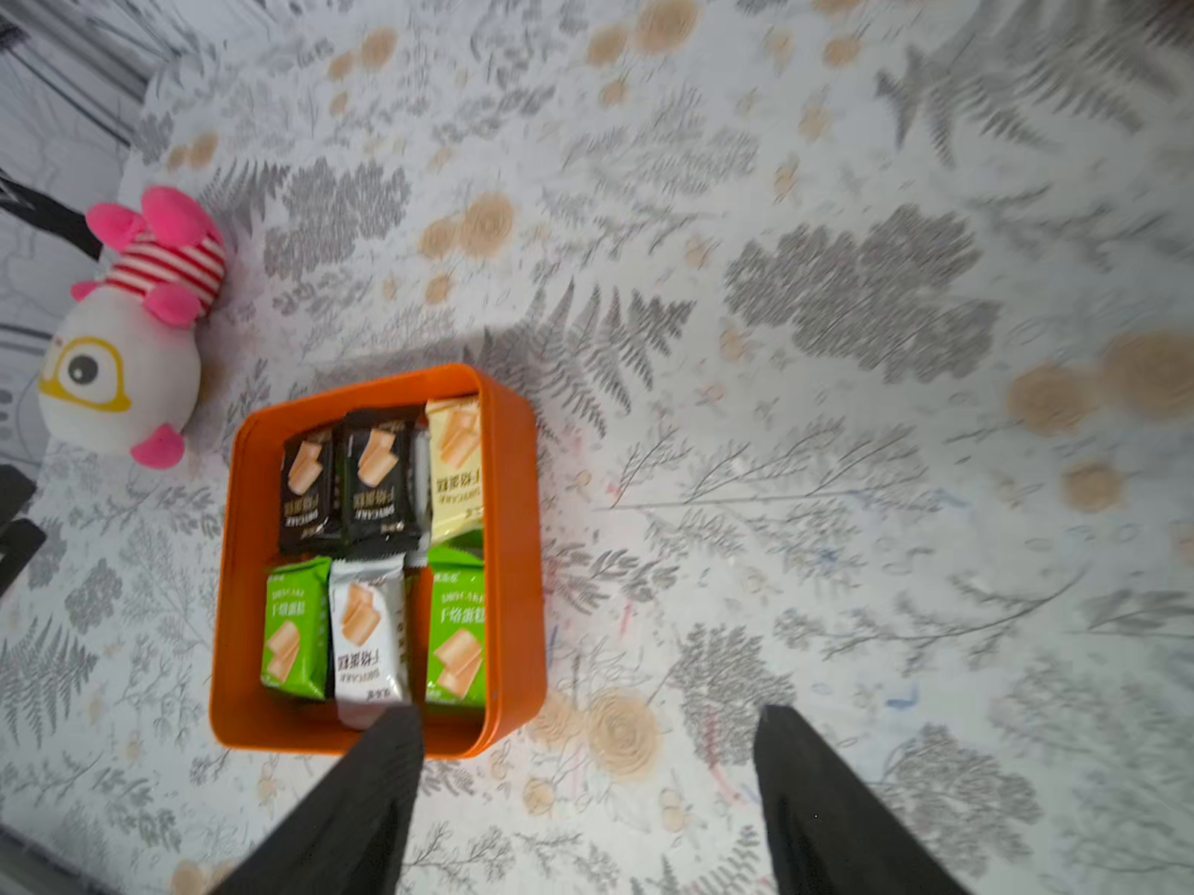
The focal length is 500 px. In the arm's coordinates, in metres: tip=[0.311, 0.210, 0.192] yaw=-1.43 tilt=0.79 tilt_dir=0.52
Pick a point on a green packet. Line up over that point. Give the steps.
Green packet: at (298, 626)
Spot straight below the gripper: (711, 644)
Gap right in the picture ≈ -0.239 m
Gap up in the picture ≈ 0.004 m
Picture right, in the arm's axes = (cos(yaw), sin(yaw)) = (cos(-1.43), sin(-1.43)) = (0.140, -0.990)
Picture up, in the arm's axes = (-sin(yaw), cos(yaw)) = (0.990, 0.140)
Move = gap right * picture right + gap up * picture up = -0.239 * (0.140, -0.990) + 0.004 * (0.990, 0.140) = (-0.030, 0.237) m
Goal = tip + move = (0.311, 0.210) + (-0.030, 0.237) = (0.281, 0.447) m
Length of the move = sqrt((-0.030)^2 + 0.237^2) = 0.239 m
Lined up before the move (within 0.02 m)? 0.239 >= 0.02, so no
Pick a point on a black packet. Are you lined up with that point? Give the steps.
Black packet: at (308, 486)
Spot straight below the gripper: (711, 644)
Gap right in the picture ≈ -0.244 m
Gap up in the picture ≈ 0.083 m
Picture right, in the arm's axes = (cos(yaw), sin(yaw)) = (cos(-1.43), sin(-1.43)) = (0.140, -0.990)
Picture up, in the arm's axes = (-sin(yaw), cos(yaw)) = (0.990, 0.140)
Move = gap right * picture right + gap up * picture up = -0.244 * (0.140, -0.990) + 0.083 * (0.990, 0.140) = (0.048, 0.253) m
Goal = tip + move = (0.311, 0.210) + (0.048, 0.253) = (0.359, 0.463) m
Length of the move = sqrt(0.048^2 + 0.253^2) = 0.258 m
Lined up (within 0.02 m)? 0.258 >= 0.02, so no
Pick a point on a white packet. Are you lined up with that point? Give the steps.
White packet: at (368, 582)
Spot straight below the gripper: (711, 644)
Gap right in the picture ≈ -0.189 m
Gap up in the picture ≈ 0.028 m
Picture right, in the arm's axes = (cos(yaw), sin(yaw)) = (cos(-1.43), sin(-1.43)) = (0.140, -0.990)
Picture up, in the arm's axes = (-sin(yaw), cos(yaw)) = (0.990, 0.140)
Move = gap right * picture right + gap up * picture up = -0.189 * (0.140, -0.990) + 0.028 * (0.990, 0.140) = (0.001, 0.191) m
Goal = tip + move = (0.311, 0.210) + (0.001, 0.191) = (0.312, 0.401) m
Length of the move = sqrt(0.001^2 + 0.191^2) = 0.191 m
Lined up (within 0.02 m)? 0.191 >= 0.02, so no
